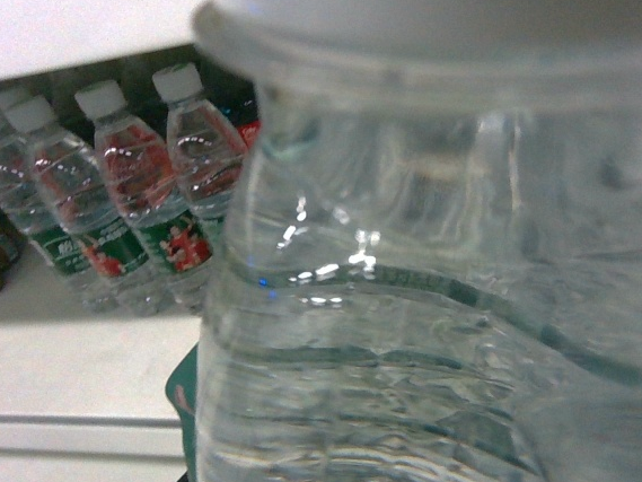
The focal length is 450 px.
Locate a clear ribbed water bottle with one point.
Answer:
(448, 313)

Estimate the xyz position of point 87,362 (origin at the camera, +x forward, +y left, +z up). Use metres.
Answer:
(0.451, 0.230, -0.121)

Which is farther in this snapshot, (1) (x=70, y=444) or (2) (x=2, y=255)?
(2) (x=2, y=255)

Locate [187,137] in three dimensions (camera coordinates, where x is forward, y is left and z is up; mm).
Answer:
(349, 100, 79)

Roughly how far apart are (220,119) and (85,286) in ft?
0.841

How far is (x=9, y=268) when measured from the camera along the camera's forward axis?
638mm

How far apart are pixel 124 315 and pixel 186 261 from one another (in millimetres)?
139

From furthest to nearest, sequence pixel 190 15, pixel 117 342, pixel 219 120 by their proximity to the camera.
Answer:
pixel 117 342, pixel 219 120, pixel 190 15

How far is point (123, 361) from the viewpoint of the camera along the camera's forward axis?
1.433 ft

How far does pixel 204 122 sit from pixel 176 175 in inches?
2.02

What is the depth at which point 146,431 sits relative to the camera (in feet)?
1.229

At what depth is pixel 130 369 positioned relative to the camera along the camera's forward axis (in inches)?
16.77

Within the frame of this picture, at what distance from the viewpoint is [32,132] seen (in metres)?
0.380

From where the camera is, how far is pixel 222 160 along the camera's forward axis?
35.4 cm

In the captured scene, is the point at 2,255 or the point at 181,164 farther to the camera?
the point at 2,255

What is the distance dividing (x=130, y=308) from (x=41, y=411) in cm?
11.8

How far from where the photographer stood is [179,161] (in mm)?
358

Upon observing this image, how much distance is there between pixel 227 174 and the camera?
357mm
